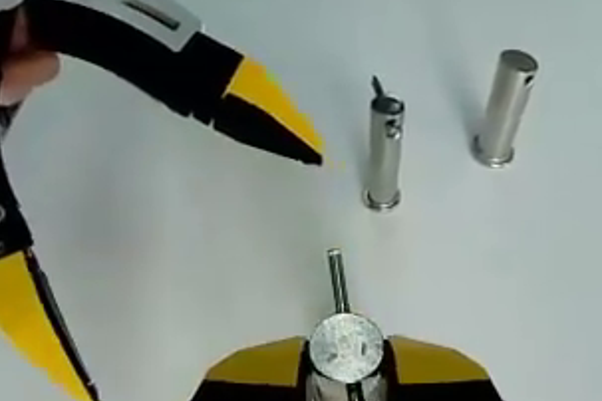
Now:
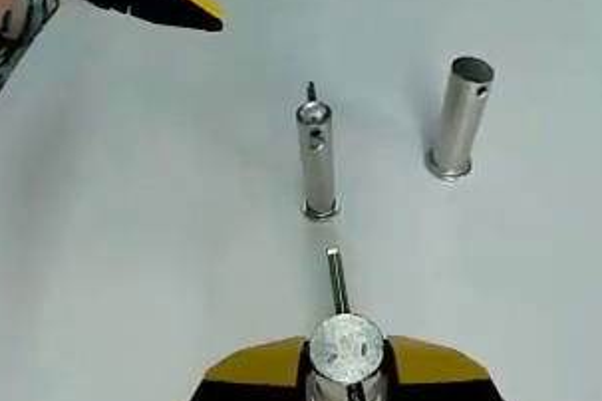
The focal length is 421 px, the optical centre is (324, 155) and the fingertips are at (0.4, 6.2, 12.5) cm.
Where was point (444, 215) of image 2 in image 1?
[491, 201]
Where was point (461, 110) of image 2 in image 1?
[509, 98]
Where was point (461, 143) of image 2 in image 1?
[507, 131]
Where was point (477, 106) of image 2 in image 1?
[524, 94]
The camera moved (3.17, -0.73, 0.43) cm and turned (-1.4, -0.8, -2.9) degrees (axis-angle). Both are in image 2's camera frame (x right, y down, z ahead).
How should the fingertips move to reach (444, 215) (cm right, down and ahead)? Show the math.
Match in image 1: (491, 201)
Lens distortion: too large to triangulate
Depth ≈ 20.1 cm
Right of the camera ≈ 5.9 cm
Down from the camera ≈ 3.0 cm
Offset = (right, down, depth) - fingertips = (5.9, 3.0, 20.1) - (0.4, 6.2, 12.5) = (5.5, -3.2, 7.6) cm
Between the fingers? no
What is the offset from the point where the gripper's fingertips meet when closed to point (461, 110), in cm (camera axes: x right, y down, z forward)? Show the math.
Match in image 1: (509, 98)
Lens distortion: too large to triangulate
Depth ≈ 18.3 cm
Right of the camera ≈ 6.2 cm
Down from the camera ≈ -2.0 cm
Offset = (right, down, depth) - fingertips = (6.2, -2.0, 18.3) - (0.4, 6.2, 12.5) = (5.8, -8.2, 5.8) cm
Between the fingers? no
